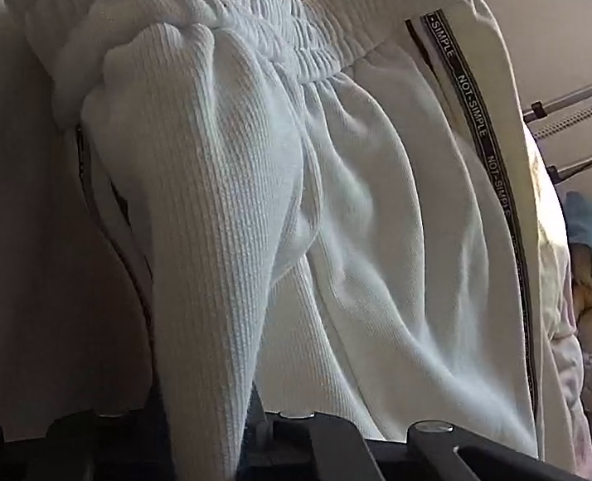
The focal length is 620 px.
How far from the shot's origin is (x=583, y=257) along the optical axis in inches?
55.43

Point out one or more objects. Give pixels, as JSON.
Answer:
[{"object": "white trousers", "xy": [385, 213]}, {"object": "elastic waistband", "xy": [177, 13]}]

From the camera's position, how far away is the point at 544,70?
1588 mm

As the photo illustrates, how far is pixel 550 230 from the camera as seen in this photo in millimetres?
547

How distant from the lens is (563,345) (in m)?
0.58

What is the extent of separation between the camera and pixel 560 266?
561 millimetres

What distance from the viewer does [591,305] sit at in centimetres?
133.8

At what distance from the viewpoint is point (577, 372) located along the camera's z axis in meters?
0.60

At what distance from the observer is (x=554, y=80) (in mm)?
1584
